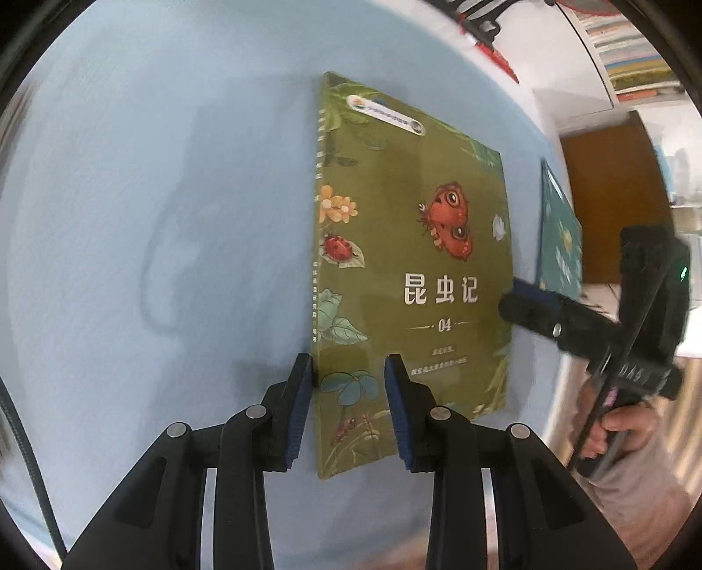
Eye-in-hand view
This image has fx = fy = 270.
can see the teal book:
Yes
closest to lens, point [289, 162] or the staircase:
Not in the image
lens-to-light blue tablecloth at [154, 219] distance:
8.9 centimeters
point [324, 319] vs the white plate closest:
White plate not found
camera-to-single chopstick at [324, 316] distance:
Not in the image
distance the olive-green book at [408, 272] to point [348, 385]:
6.2 centimeters
